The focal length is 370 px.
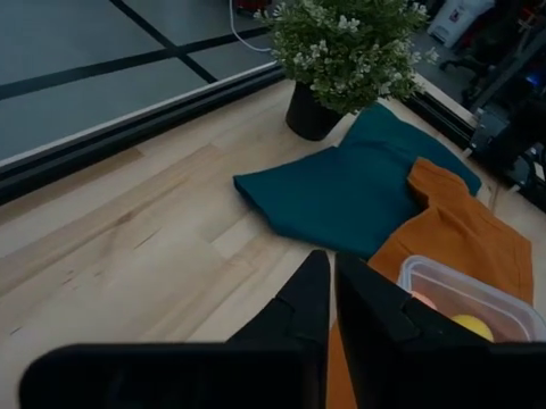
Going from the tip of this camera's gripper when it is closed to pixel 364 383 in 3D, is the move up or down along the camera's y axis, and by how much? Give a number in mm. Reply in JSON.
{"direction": "down", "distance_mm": 17}

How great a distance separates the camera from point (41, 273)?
285 mm

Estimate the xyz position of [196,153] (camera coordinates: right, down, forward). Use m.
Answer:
(-0.085, -0.056, 0.419)

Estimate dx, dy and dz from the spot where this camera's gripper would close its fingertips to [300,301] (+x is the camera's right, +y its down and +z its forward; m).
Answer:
(-0.012, -0.001, -0.036)

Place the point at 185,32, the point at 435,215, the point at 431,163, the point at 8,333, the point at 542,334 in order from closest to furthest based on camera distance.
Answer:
the point at 8,333, the point at 542,334, the point at 435,215, the point at 431,163, the point at 185,32

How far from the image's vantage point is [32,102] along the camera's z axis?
1.559m

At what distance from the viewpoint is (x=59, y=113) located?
157.6 cm

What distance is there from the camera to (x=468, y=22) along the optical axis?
3.618 metres

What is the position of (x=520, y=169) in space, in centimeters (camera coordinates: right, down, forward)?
(46.1, -6.5, 65.2)

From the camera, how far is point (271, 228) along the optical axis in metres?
0.389

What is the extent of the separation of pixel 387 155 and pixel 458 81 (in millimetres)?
3410

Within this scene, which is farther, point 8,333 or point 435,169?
point 435,169

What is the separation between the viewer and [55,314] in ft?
0.887

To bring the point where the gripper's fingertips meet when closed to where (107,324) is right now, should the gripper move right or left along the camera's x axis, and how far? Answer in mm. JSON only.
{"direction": "left", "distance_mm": 139}

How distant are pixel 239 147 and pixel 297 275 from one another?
1.240 feet

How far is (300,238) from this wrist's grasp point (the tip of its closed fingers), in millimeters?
277

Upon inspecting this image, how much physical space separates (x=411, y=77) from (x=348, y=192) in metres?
0.151

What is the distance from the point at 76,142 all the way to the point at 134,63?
72.02 inches

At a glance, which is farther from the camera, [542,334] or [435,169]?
[435,169]

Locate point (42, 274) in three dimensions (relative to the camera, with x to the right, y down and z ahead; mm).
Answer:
(-171, 52, 284)

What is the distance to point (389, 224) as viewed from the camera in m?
0.448

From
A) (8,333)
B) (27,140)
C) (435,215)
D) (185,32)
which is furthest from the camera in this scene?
(185,32)

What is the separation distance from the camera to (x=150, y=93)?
186.1cm

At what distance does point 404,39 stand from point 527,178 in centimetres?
43.2

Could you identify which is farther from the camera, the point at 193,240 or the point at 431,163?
the point at 431,163

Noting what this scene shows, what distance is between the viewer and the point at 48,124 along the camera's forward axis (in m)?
1.521

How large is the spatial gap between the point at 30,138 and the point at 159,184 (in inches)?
53.65
